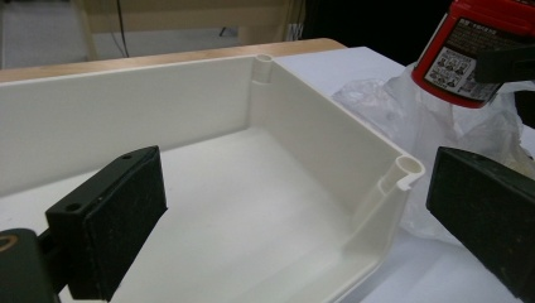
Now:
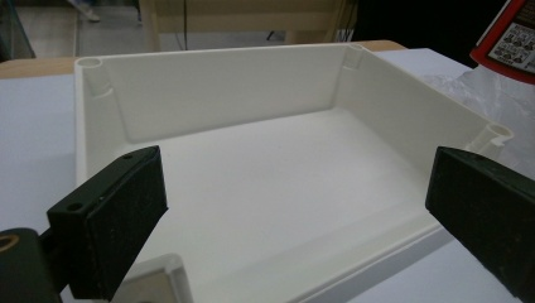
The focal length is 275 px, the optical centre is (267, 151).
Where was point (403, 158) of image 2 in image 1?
[321, 188]
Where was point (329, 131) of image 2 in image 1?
[240, 160]
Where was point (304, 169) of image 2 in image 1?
[199, 218]
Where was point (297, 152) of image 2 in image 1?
[193, 193]
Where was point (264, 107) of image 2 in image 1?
[156, 138]
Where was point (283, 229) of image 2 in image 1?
out of view
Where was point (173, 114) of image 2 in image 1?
[17, 162]
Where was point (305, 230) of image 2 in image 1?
out of view
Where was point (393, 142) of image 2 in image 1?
[311, 168]
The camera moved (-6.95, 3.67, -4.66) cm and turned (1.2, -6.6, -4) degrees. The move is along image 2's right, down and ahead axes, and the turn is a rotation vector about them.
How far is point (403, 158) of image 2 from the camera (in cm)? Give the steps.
Match in image 1: (321, 188)
Lens distortion: small
Without the rotation = (321, 188) rotated by (-1.2, 6.6, 4) degrees = (352, 200)
Shift in x = 352 - 403 = -51 px
Pixels from centre = 352 - 267 = 85 px
Depth = (focal length * move right - pixels from centre * move ahead) / shift = (275 * (-6.95) - 85 * (-4.66)) / (-51) = (-1911.25 - (-396.1)) / (-51) = -1515.15 / (-51) = 29.7 cm
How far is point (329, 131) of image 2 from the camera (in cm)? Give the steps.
Match in image 1: (240, 160)
Lens distortion: small
Without the rotation = (240, 160) rotated by (-1.2, 6.6, 4) degrees = (271, 165)
Shift in x = 271 - 329 = -58 px
Pixels from centre = 271 - 267 = 4 px
Depth = (focal length * move right - pixels from centre * move ahead) / shift = (275 * (-6.95) - 4 * (-4.66)) / (-58) = (-1911.25 - (-18.64)) / (-58) = -1892.61 / (-58) = 32.6 cm
